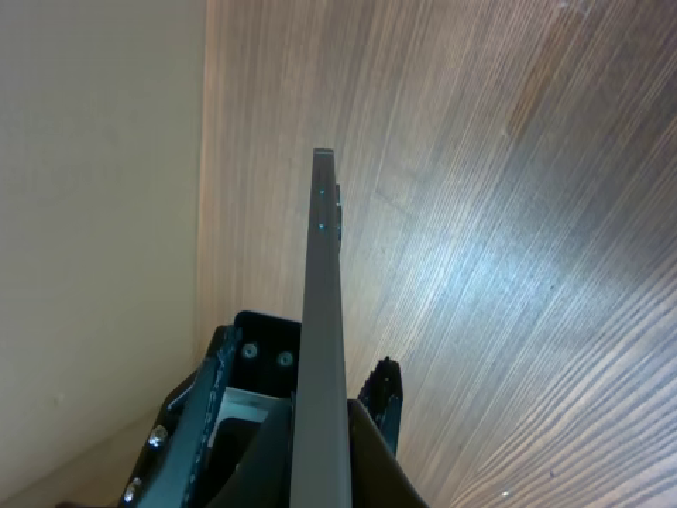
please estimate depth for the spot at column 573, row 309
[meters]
About 0.363 meters.
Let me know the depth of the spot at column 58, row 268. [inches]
About 22.1 inches.
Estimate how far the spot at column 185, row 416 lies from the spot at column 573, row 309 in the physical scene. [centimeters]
About 32.4 centimeters.
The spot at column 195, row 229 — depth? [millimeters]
About 710 millimeters.
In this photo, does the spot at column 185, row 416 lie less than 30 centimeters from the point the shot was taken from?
Yes.
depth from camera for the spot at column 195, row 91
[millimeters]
About 571 millimeters.
